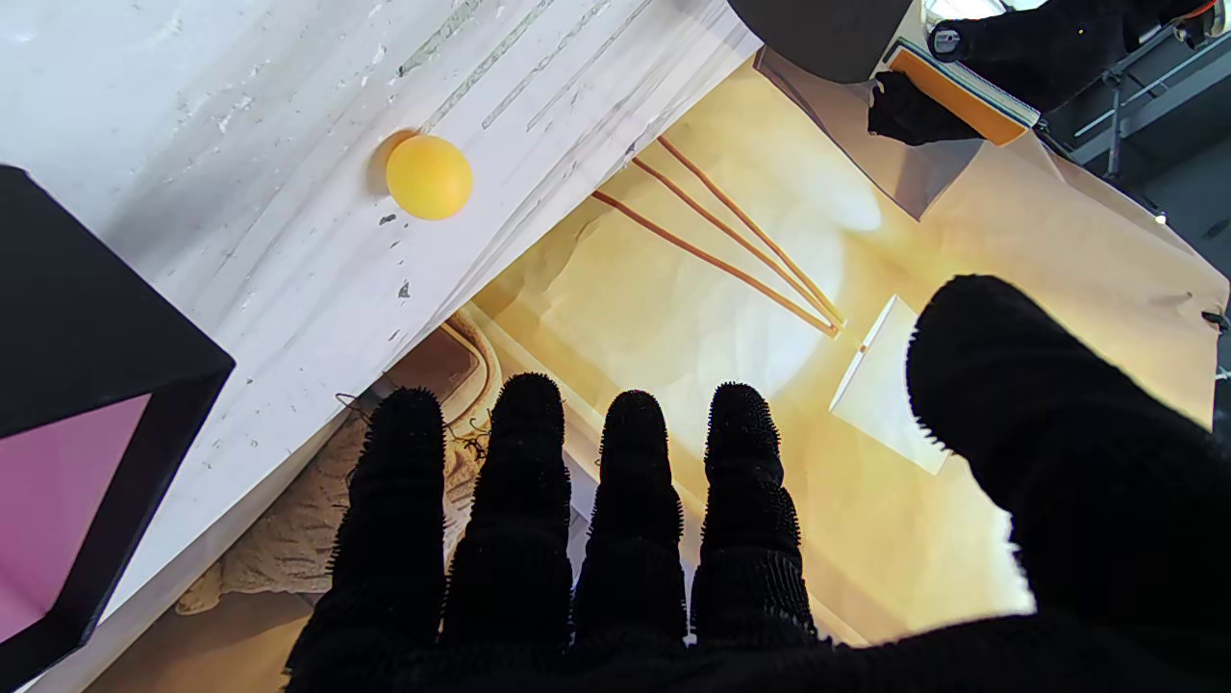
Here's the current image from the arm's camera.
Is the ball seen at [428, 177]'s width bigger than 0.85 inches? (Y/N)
Y
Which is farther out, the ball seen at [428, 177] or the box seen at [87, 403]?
The ball, by depth.
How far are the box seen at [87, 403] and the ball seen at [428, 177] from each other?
They're about 174 millimetres apart.
